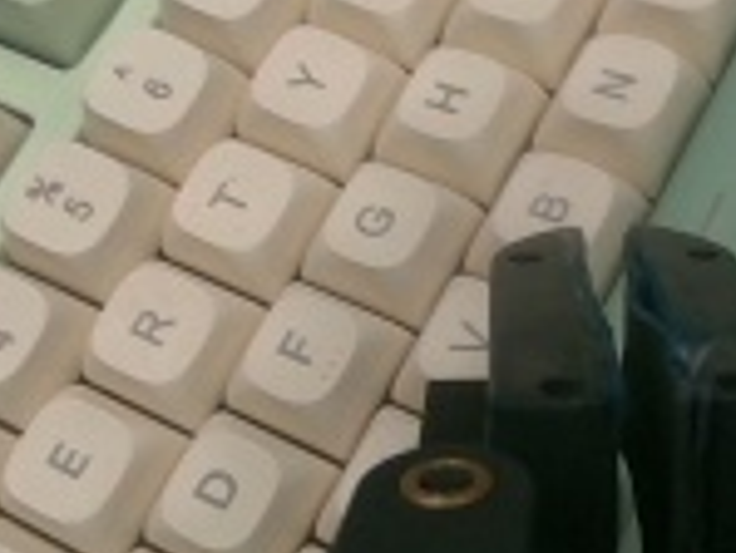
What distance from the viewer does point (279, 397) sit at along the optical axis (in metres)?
0.13

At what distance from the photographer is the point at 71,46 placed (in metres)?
0.16

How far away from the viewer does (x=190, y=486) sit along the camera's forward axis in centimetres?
12.7

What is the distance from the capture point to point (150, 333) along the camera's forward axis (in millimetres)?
136

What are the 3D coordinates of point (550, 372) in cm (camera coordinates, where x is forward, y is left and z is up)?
(8.4, -1.5, -0.8)

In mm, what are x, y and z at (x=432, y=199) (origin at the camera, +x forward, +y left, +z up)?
(133, -8, 9)

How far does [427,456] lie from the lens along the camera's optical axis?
3.14 inches

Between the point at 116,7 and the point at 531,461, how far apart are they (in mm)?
110

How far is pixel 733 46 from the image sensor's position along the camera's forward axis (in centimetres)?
13.8

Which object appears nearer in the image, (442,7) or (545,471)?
(545,471)

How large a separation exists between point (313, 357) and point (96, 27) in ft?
0.21

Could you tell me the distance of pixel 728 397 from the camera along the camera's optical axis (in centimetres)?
7.7

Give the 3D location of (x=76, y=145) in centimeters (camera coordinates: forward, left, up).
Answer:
(14.7, 3.6, 1.6)

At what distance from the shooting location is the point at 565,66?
5.63 inches

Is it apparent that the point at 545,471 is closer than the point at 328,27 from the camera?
Yes

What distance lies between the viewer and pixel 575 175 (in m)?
0.13

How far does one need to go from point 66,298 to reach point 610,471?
8.4 centimetres

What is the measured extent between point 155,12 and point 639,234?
0.09 meters

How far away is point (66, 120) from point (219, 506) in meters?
0.06

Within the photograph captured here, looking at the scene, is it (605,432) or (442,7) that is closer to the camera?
(605,432)
